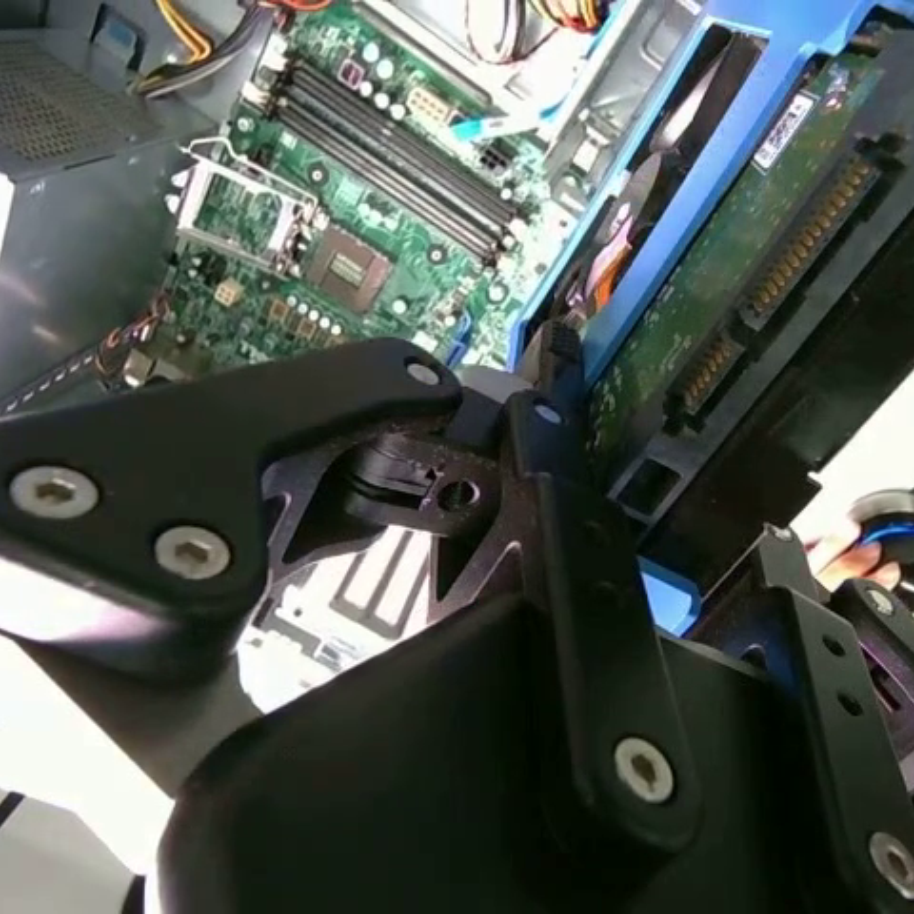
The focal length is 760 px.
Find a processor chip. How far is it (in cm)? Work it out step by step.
Location: (349, 271)
Endpoints: (316, 252), (380, 290)
Size in pixels = sqrt((380 - 316)^2 + (290 - 252)^2) = 74 px
Real size ≈ 4.1 cm
Depth = focal length * real size / size in pixels = 760 * 4.1 / 74 = 42.1 cm
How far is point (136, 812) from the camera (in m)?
0.062
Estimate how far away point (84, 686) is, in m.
0.063
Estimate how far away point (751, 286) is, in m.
0.112
